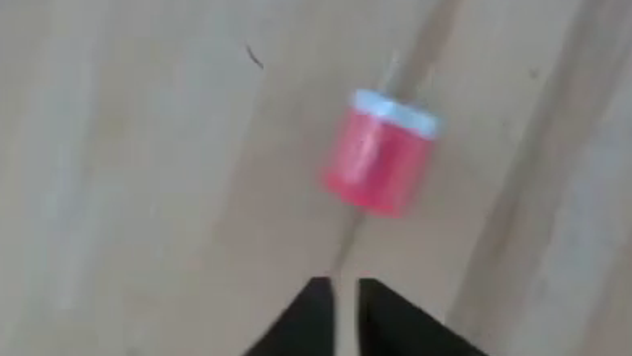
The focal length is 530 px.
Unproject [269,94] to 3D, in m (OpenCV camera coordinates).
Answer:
(-0.018, -0.031, 0.195)

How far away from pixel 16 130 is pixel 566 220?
213 mm

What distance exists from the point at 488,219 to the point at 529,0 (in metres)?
0.076

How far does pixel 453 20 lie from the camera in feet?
0.614

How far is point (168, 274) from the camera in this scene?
0.203 m

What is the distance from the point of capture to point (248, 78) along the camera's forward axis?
196mm

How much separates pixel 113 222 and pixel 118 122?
0.040 metres

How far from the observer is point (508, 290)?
0.620 feet

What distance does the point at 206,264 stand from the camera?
20.1 centimetres

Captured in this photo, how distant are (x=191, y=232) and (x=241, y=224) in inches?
0.80

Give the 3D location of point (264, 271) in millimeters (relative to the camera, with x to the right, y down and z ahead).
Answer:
(-20, 36, 199)

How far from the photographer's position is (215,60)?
7.76 inches

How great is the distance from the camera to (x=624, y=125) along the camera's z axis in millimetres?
183

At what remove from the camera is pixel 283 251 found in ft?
0.648

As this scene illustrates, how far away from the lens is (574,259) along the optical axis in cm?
18.6

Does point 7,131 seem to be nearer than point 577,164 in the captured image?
No

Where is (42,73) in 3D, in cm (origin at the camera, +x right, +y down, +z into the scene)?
(-10.9, -4.1, 20.5)

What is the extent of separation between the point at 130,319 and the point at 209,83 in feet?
0.326

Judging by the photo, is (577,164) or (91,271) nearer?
(577,164)

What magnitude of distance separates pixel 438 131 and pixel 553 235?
5.4cm
